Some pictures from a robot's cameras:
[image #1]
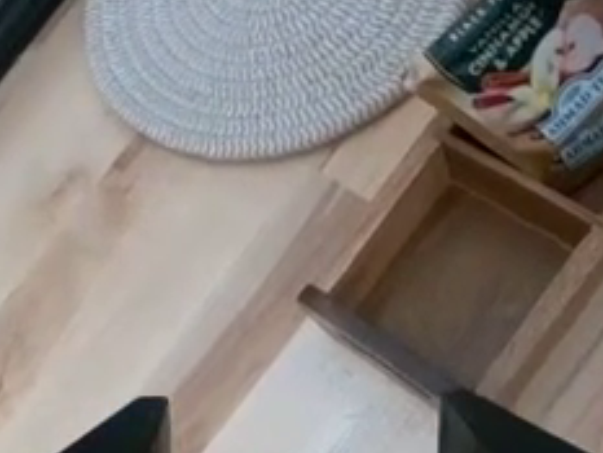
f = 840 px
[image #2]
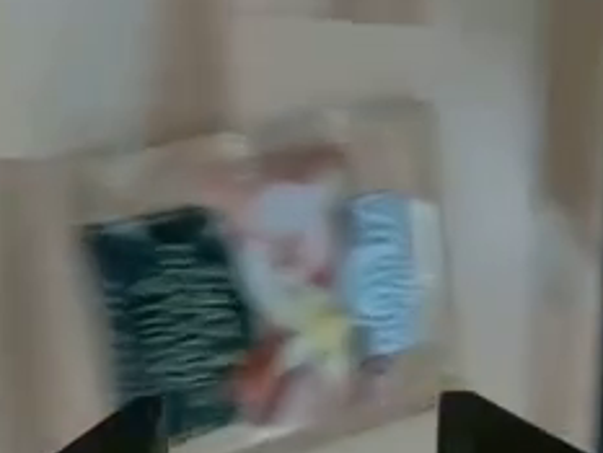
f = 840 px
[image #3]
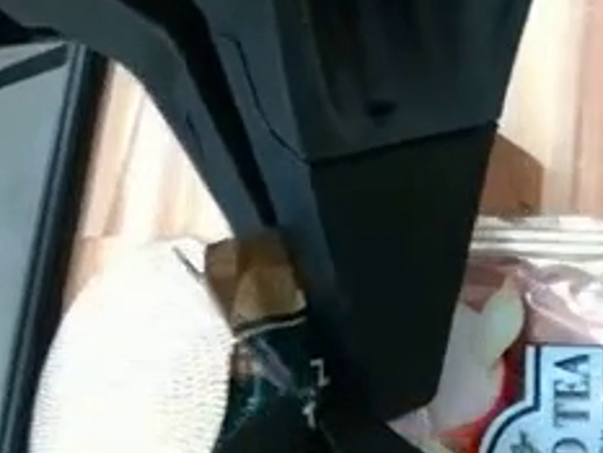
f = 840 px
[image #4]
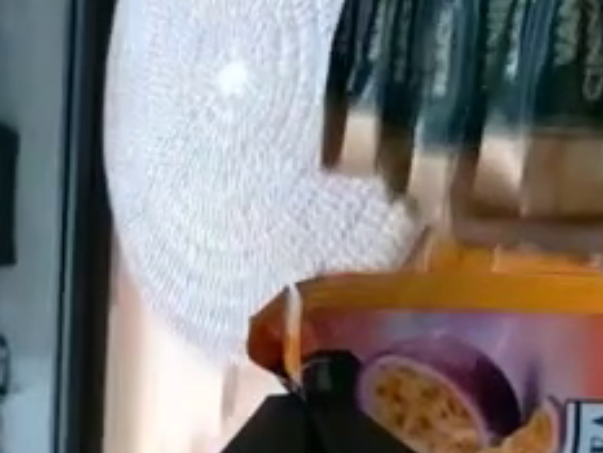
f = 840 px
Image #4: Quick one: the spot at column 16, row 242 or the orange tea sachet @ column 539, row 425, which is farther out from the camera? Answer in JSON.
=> {"result": "spot at column 16, row 242"}
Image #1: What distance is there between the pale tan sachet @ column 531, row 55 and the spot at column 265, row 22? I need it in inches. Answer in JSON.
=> {"result_in": 6.0}
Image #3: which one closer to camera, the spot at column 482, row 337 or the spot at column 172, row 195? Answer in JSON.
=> {"result": "spot at column 482, row 337"}
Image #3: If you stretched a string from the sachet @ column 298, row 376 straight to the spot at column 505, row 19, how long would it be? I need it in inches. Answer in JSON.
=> {"result_in": 1.9}
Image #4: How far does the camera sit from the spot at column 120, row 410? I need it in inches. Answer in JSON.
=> {"result_in": 14.7}
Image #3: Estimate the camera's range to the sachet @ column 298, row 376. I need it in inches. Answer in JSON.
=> {"result_in": 4.1}
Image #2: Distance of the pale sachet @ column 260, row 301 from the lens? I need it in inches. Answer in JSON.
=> {"result_in": 6.5}
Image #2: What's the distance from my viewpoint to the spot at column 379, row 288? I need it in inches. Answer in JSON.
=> {"result_in": 7.0}
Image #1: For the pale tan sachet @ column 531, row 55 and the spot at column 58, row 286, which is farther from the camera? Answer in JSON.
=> {"result": "spot at column 58, row 286"}
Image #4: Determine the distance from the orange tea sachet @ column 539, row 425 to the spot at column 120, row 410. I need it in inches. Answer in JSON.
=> {"result_in": 11.5}
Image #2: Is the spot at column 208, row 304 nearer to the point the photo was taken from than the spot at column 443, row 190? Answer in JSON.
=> {"result": true}
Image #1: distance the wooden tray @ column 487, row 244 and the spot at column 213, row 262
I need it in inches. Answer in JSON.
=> {"result_in": 4.7}
